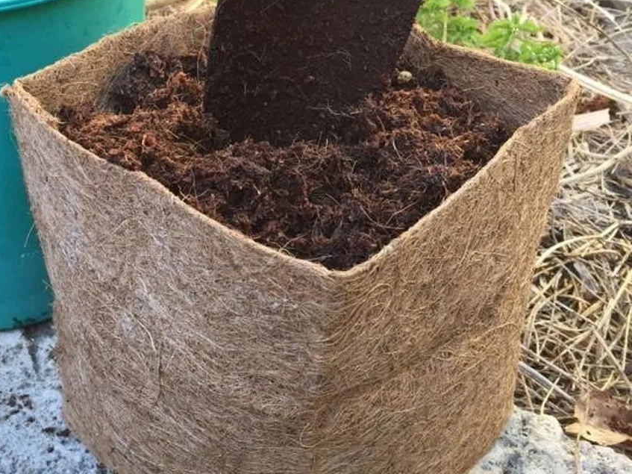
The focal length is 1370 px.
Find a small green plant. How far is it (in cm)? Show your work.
Location: (469, 31)
Opposite edges: (423, 0), (560, 61)
Apparent size = sqrt((560 - 423)**2 + (61 - 0)**2) = 150 px
Physical size ~ 12.7 cm
Depth = focal length * physical size / apparent size = 1370 * 12.7 / 150 = 116.0 cm
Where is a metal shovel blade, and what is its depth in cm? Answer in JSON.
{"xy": [301, 42], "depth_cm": 81.4}
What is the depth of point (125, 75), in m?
0.81
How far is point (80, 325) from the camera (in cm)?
79.7
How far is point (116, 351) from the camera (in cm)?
77.2
